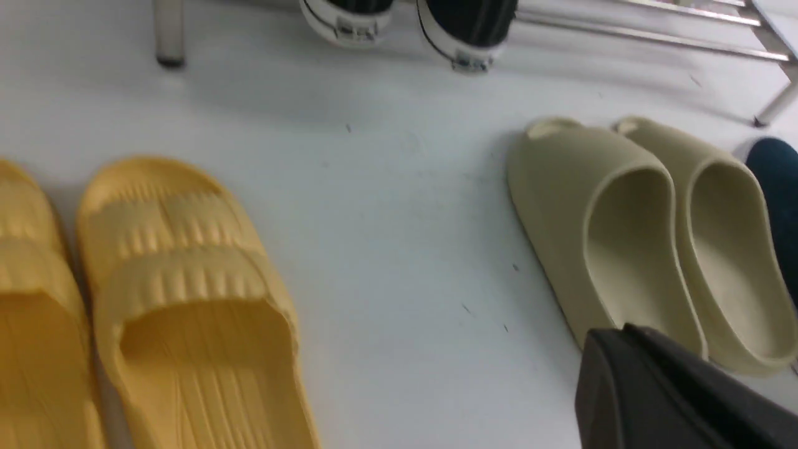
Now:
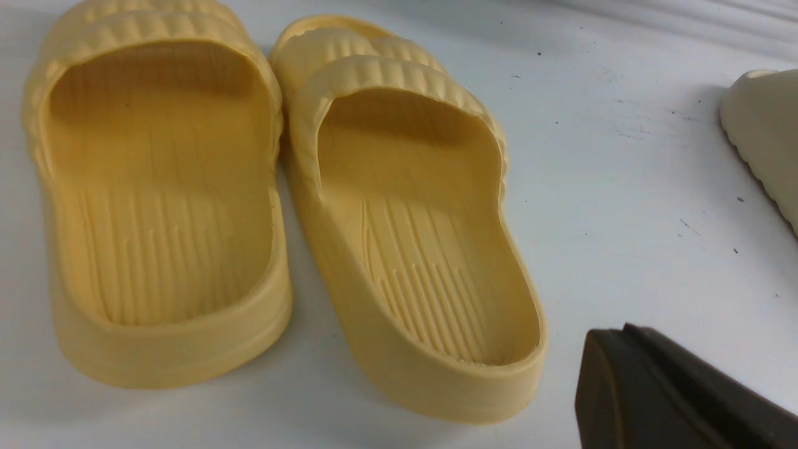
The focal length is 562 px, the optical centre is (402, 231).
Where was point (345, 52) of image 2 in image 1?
[137, 246]
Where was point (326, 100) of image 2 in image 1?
[118, 326]
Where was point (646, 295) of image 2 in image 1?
[427, 390]
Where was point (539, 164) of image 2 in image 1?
[344, 272]
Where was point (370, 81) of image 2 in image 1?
[154, 301]
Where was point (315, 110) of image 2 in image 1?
[110, 335]
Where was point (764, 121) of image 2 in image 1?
[535, 188]
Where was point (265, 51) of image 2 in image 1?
[69, 204]
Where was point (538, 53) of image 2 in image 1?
[349, 132]
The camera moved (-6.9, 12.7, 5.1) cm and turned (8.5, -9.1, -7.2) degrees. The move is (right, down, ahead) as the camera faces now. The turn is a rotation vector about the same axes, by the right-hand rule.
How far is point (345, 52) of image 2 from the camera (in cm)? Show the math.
In image 1: (137, 246)
Lens distortion: small
Corrected for the turn = (137, 246) rotated by (-8.5, 9.1, 7.2) degrees = (232, 300)
Parallax in y = 300 − 52 = 248 px
Pixels from centre = 300 − 231 = 69 px
Depth = (focal length × move down − pixels from centre × move ahead) ÷ parallax = (562 × 12.7 − 69 × 5.1) ÷ 248 = (7137.4 − 351.9) ÷ 248 = 6785.5 ÷ 248 = 27.4 cm
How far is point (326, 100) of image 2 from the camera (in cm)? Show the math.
In image 1: (118, 326)
Lens distortion: small
Corrected for the turn = (118, 326) rotated by (-8.5, 9.1, 7.2) degrees = (201, 375)
Parallax in y = 375 − 100 = 275 px
Pixels from centre = 375 − 231 = 144 px
Depth = (focal length × move down − pixels from centre × move ahead) ÷ parallax = (562 × 12.7 − 144 × 5.1) ÷ 275 = (7137.4 − 734.4) ÷ 275 = 6403 ÷ 275 = 23.3 cm
